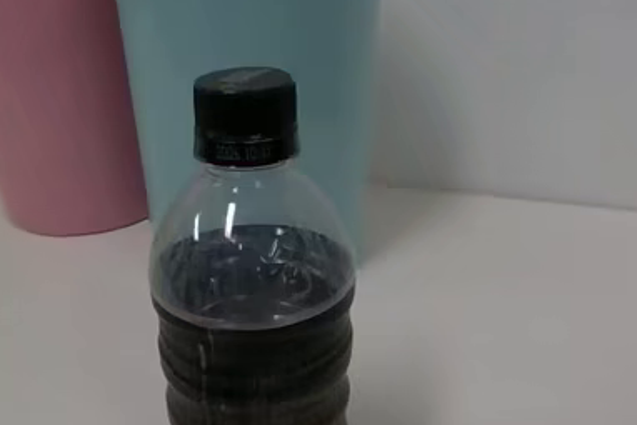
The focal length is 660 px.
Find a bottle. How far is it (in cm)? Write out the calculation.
Position in the image: (255, 329)
Edges: (159, 318), (351, 318)
Apparent size = 351 − 159 = 192 px
True size ≈ 6.2 cm
Depth = focal length × true size / apparent size = 660 × 6.2 / 192 = 21.3 cm
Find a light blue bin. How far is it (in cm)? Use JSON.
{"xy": [255, 44], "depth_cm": 34.1}
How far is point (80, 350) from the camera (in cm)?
38.8
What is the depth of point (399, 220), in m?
0.516
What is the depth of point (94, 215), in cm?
51.1
